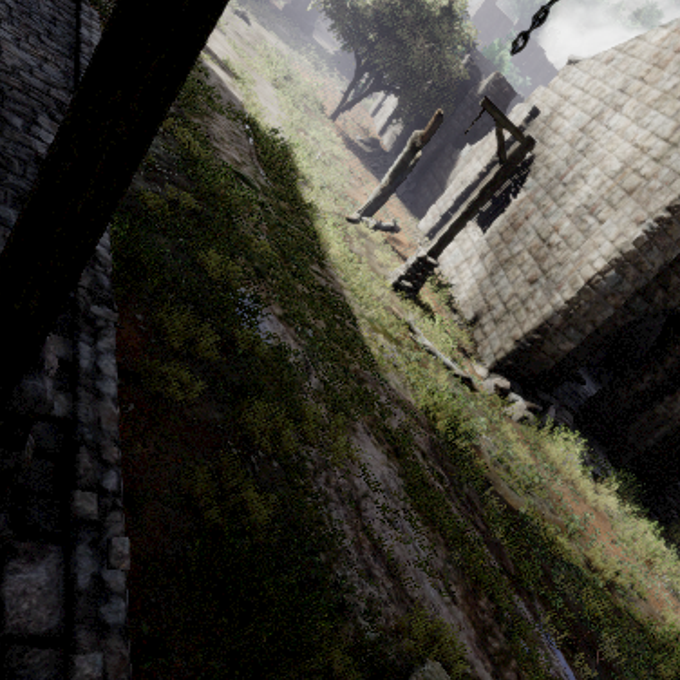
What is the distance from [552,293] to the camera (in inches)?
563

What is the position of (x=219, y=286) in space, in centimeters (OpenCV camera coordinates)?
(-176, -76, 952)

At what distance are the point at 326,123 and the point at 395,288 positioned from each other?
47.9 feet

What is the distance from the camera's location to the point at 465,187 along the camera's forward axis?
21923 mm

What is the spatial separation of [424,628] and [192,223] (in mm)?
7557

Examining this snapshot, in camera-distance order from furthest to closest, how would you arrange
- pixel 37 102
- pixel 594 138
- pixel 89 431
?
pixel 594 138 → pixel 37 102 → pixel 89 431

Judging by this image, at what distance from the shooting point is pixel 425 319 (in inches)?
557

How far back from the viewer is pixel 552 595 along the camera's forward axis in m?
8.15

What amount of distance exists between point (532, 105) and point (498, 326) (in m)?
9.13

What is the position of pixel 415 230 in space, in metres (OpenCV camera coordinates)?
(3.03, -4.09, 22.69)

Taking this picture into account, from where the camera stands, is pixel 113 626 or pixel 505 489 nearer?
pixel 113 626

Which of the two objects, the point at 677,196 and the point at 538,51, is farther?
the point at 538,51

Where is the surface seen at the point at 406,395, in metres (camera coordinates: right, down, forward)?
(1.26, 1.04, 10.53)

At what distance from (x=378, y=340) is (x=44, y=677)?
8.70 meters

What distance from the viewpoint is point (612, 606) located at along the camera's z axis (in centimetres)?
910

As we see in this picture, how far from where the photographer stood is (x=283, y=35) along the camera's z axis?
38.8 meters

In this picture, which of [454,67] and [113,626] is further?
[454,67]

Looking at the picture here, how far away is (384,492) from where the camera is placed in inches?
304

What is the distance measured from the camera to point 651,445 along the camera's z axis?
1703 centimetres

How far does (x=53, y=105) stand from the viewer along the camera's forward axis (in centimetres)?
855

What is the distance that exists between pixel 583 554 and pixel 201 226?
30.0 ft

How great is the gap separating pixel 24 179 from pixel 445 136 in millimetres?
22094

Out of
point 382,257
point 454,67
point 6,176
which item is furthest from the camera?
point 454,67
